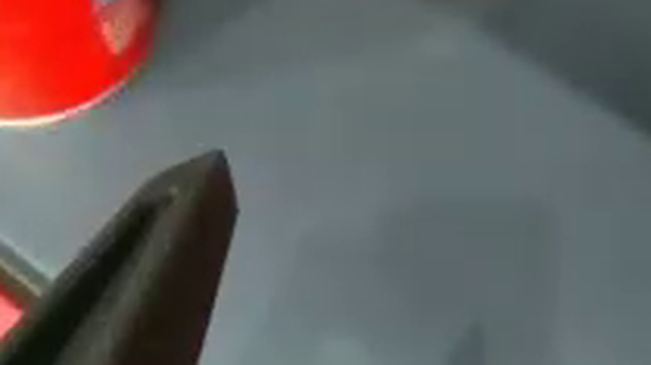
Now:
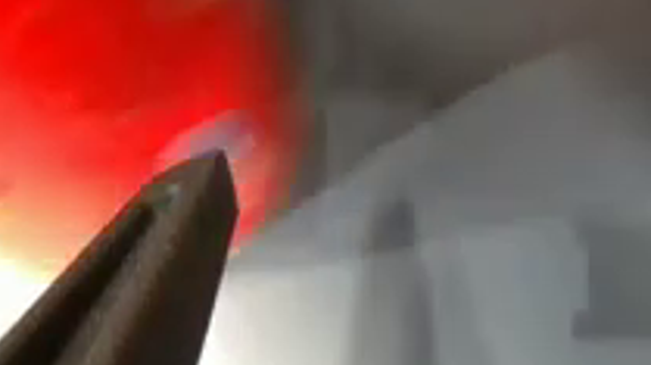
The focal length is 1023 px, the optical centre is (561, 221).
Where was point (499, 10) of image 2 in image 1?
out of view
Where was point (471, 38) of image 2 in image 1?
out of view
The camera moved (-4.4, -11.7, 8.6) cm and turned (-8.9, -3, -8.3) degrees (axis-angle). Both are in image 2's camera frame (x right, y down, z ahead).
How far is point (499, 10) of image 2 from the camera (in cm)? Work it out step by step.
Same point in image 1: out of view, so can't triangulate
Depth by eye ≈ 22.9 cm
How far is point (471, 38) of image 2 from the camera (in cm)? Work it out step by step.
Same point in image 1: out of view, so can't triangulate
Depth by eye ≈ 22.6 cm
